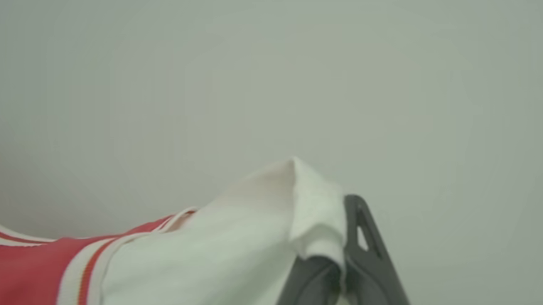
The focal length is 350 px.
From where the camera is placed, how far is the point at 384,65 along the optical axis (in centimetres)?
27.5

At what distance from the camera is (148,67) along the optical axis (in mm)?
336

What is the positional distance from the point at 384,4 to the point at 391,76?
5.5 cm

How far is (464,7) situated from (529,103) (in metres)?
0.09

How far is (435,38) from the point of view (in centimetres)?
26.0

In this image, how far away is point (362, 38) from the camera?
0.913 feet

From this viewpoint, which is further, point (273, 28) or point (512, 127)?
point (273, 28)

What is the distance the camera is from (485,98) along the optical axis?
25.0 centimetres

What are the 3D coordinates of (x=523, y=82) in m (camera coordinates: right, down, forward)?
(0.193, -0.056, 0.241)

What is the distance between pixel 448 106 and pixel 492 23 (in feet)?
0.23

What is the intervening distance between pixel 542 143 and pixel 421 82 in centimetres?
10.8

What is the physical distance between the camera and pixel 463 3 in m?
0.25

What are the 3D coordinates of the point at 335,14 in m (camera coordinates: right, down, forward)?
(0.052, -0.111, 0.283)

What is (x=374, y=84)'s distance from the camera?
0.28 m

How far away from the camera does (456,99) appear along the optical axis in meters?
0.26

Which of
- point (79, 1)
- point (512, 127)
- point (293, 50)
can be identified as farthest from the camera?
point (79, 1)

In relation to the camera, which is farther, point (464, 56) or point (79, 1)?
point (79, 1)

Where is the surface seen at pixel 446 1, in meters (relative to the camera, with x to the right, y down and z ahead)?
(0.135, -0.118, 0.257)

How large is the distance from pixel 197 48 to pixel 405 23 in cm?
17.5

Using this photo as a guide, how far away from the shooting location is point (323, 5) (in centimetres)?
28.6

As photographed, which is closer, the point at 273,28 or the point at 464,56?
the point at 464,56

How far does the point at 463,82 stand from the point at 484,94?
0.061 feet

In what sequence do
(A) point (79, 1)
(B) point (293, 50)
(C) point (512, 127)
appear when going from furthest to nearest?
1. (A) point (79, 1)
2. (B) point (293, 50)
3. (C) point (512, 127)
